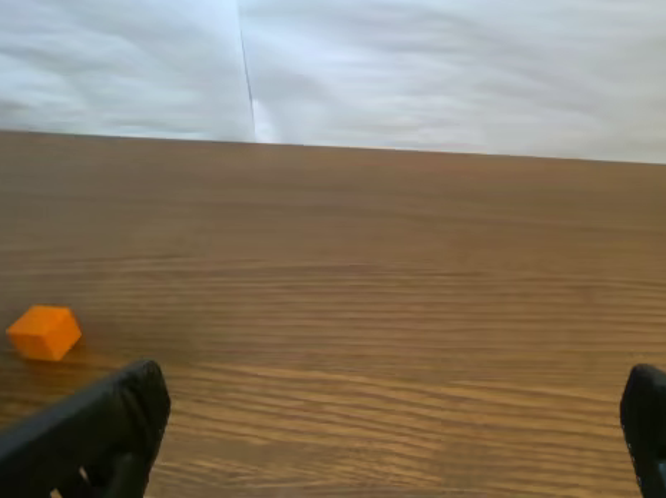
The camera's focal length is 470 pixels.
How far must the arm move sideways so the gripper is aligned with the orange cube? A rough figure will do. The lateral offset of the orange cube from the gripper fingertips is 24cm to the left.
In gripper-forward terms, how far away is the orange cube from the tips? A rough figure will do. For the fingertips to be even with the orange cube, the arm must advance 17cm.
